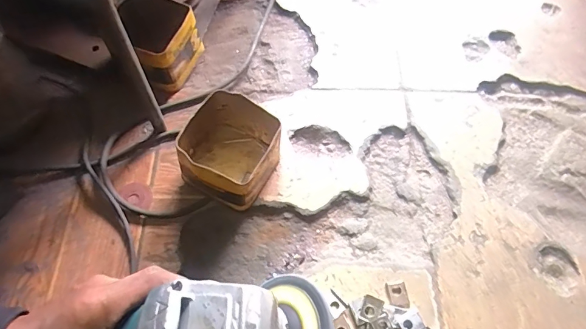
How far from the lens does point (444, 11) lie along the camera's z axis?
2.730 ft

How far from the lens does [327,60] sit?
0.743 meters

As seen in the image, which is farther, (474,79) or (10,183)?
(474,79)

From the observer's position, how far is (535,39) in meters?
0.795

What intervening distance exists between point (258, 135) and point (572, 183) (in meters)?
0.502

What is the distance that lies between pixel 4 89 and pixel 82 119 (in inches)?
4.60

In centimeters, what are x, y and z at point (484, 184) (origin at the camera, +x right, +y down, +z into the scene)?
(29.7, 3.1, 63.5)

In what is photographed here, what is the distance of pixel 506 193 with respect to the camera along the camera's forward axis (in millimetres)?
634

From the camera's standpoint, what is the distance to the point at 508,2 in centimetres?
84.3

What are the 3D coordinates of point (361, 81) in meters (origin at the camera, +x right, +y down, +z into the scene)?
(0.120, -0.145, 0.714)

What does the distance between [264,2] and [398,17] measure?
270 millimetres

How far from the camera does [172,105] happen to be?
0.684 m

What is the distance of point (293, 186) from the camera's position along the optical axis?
24.36 inches

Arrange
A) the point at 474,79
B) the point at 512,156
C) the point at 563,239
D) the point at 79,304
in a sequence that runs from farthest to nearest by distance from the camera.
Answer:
the point at 474,79
the point at 512,156
the point at 563,239
the point at 79,304

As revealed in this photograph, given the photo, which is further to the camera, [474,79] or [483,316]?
[474,79]

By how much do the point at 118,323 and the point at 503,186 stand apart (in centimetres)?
57.8

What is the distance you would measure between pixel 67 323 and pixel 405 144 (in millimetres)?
536

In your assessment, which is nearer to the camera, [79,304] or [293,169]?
[79,304]

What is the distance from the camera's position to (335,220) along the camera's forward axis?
0.607m

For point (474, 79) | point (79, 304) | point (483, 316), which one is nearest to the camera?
point (79, 304)

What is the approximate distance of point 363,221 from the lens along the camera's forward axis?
606mm

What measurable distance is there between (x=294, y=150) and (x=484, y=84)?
370 millimetres

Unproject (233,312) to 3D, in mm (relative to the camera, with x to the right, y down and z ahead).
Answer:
(-37, 92, 254)
